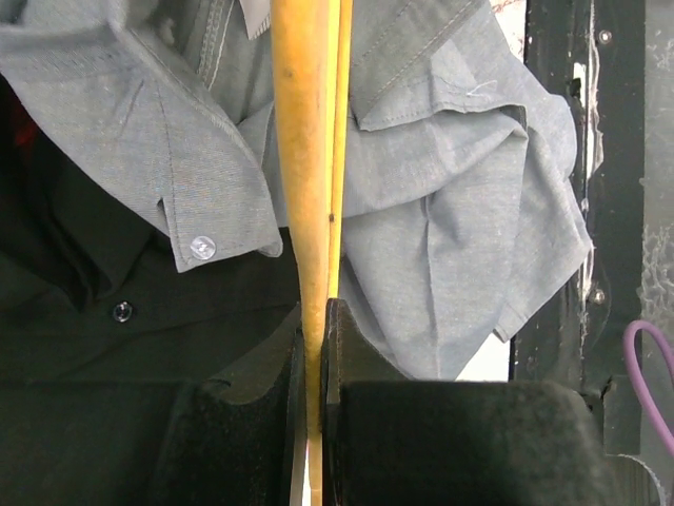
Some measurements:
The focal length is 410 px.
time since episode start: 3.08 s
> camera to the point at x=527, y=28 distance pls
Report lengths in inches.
Approximately 14.4 inches.
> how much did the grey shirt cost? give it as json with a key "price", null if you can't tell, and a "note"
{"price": null, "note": "can't tell the price from the photo"}
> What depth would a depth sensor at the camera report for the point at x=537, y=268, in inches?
13.0 inches or so.
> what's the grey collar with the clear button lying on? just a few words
the black garment
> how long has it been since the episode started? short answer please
3.08 s
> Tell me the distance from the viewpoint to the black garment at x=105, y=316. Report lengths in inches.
10.2 inches or so.
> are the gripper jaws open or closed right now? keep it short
closed, or nearly so
